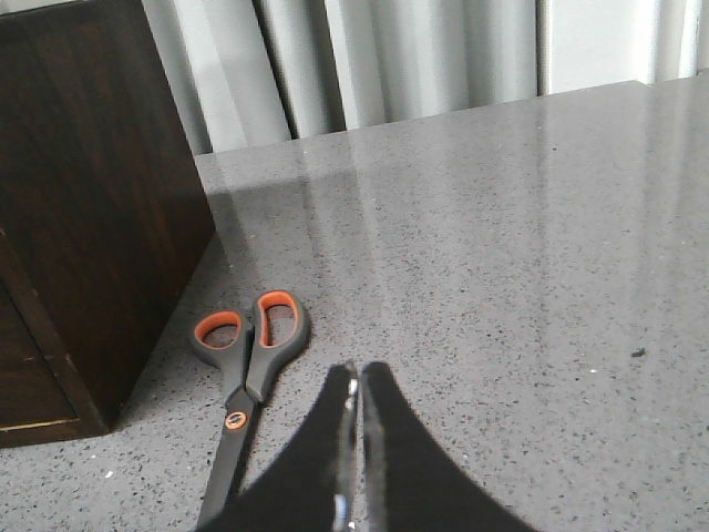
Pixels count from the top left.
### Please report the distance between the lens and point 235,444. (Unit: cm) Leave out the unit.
27.0

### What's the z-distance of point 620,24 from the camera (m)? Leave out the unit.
0.660

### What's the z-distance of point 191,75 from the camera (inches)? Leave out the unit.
27.9

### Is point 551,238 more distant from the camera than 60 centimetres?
No

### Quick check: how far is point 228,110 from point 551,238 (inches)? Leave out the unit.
18.8

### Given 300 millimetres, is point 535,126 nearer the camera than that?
No

